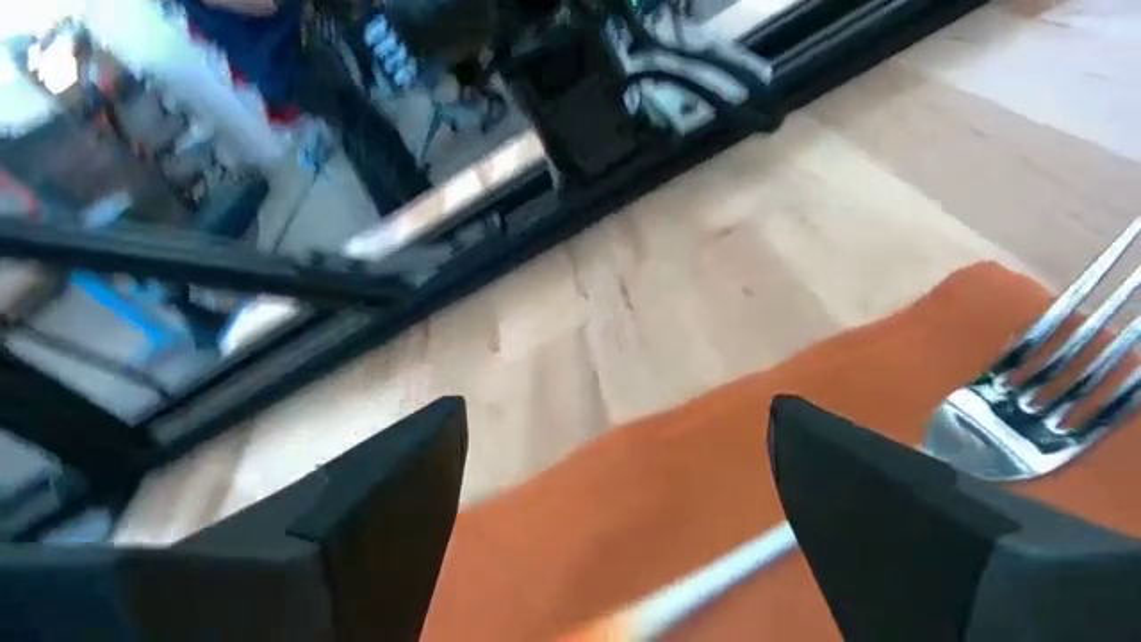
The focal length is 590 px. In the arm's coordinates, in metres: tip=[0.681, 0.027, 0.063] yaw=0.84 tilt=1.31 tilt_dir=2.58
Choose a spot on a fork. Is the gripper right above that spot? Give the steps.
Fork: at (1002, 434)
Spot straight below the gripper: (740, 564)
Gap right in the image ≈ 0.065 m
Gap up in the image ≈ 0.010 m
Image right, in the arm's axes = (cos(yaw), sin(yaw)) = (cos(0.84), sin(0.84)) = (0.667, 0.745)
Image up, in the arm's axes = (-sin(yaw), cos(yaw)) = (-0.745, 0.667)
Move = gap right · image right + gap up · image up = 0.065 · (0.667, 0.745) + 0.010 · (-0.745, 0.667) = (0.036, 0.055) m
New position = tip + move = (0.681, 0.027) + (0.036, 0.055) = (0.717, 0.082) m
Length of the move = √(0.036² + 0.055²) = 0.066 m
Lined up (within 0.02 m)? 0.066 ≥ 0.02, so no
